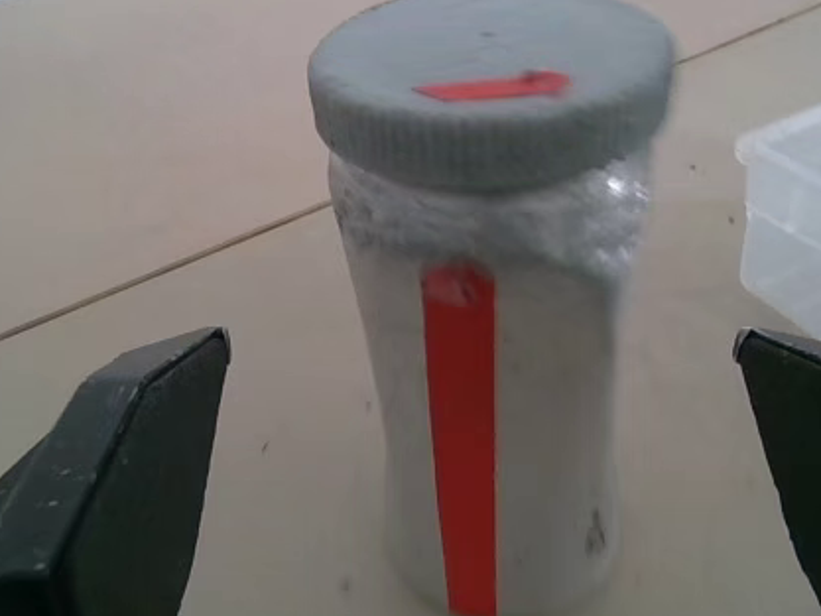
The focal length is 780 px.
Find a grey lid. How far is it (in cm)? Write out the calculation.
Pixel: (497, 30)
Endpoints: (310, 88), (668, 88)
Apparent size = 668 − 310 = 358 px
Real size ≈ 4.6 cm
Depth = focal length × real size ÷ apparent size = 780 × 4.6 ÷ 358 = 10.0 cm
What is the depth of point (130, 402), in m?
0.074
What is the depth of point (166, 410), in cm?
7.9
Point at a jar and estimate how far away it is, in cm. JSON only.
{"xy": [487, 115], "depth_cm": 9.1}
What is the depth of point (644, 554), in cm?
15.8
